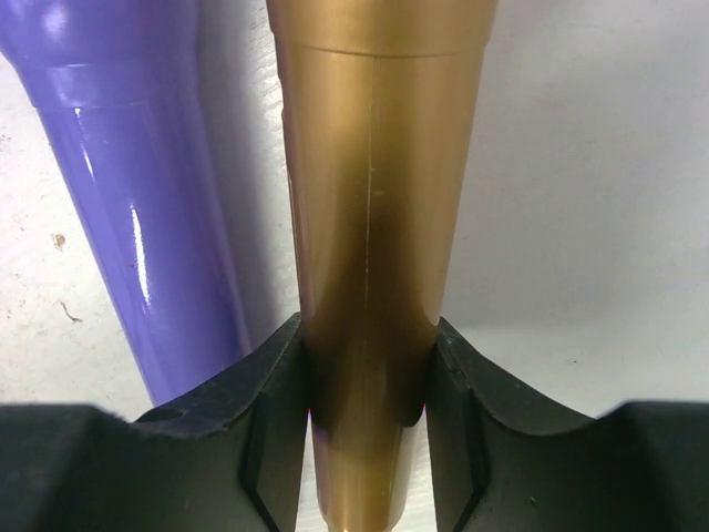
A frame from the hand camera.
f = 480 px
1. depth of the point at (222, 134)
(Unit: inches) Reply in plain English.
The point at (222, 134) sits about 5.5 inches away.
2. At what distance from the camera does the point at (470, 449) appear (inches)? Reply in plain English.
Somewhere near 3.0 inches.
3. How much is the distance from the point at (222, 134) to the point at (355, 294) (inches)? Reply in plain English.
Just about 2.8 inches.
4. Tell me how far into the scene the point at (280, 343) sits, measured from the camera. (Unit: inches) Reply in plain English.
The point at (280, 343) sits about 4.6 inches away.
